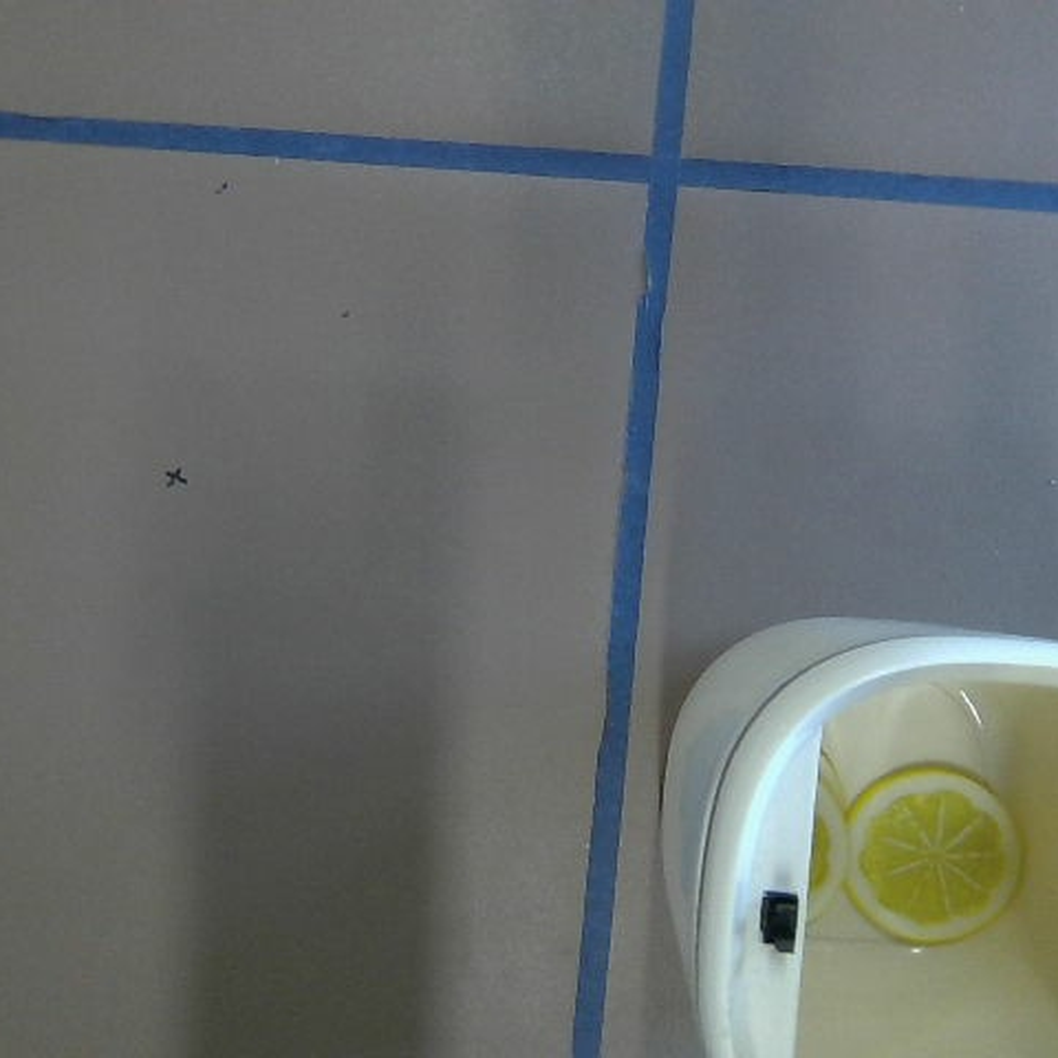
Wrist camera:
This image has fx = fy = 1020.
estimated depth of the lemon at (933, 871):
354mm
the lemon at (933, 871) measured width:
57mm
